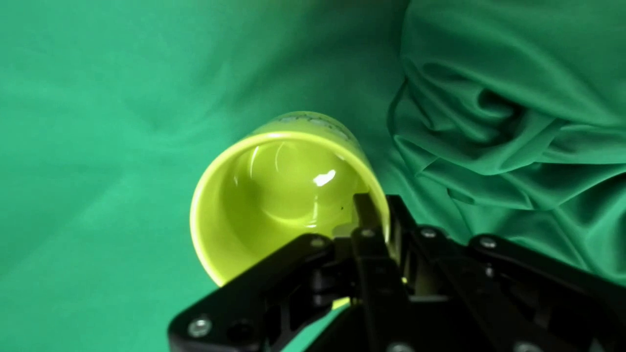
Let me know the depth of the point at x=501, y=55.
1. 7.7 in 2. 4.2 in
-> 1
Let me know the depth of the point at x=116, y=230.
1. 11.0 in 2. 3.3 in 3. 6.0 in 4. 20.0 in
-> 1
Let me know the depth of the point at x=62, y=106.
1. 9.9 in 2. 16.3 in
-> 1
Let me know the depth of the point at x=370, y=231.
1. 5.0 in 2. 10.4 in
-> 1
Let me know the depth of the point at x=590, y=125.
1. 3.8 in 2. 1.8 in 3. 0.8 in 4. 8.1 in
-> 4
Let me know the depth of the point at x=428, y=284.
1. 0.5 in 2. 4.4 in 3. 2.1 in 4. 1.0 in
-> 2
